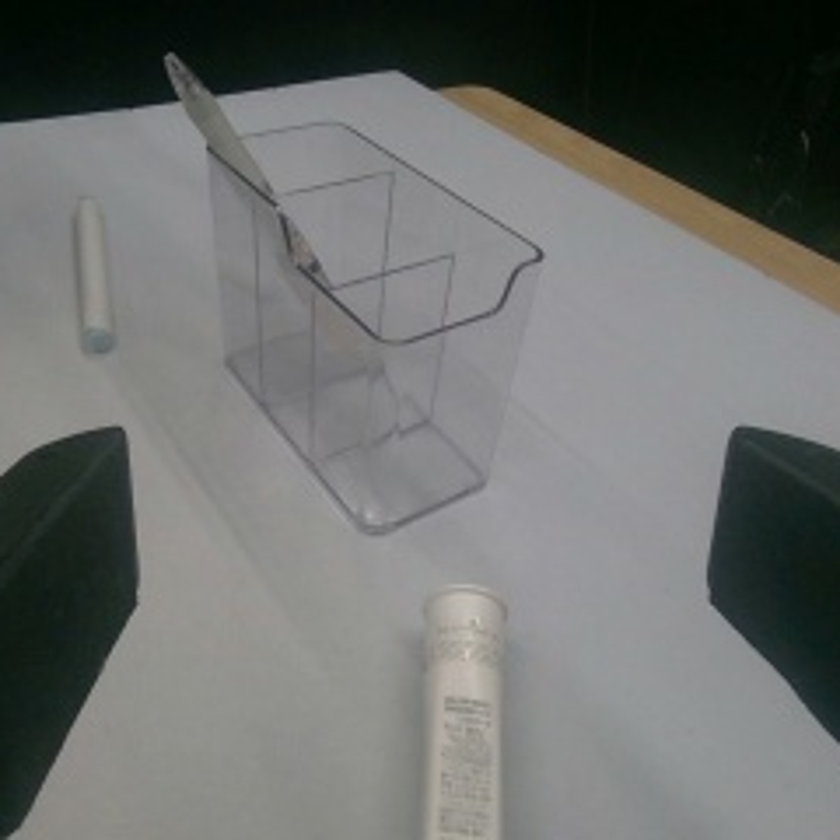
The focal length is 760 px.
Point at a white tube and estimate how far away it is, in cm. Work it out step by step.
Position in the image: (463, 607)
Endpoints: (428, 712), (498, 712)
Span in the image = 498 - 428 = 70 px
Actual span ≈ 1.9 cm
Distance from the camera = focal length * actual span / span in the image = 760 * 1.9 / 70 = 20.6 cm
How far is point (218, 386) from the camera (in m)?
0.34
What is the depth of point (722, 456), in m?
0.32
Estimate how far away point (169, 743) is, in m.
0.22
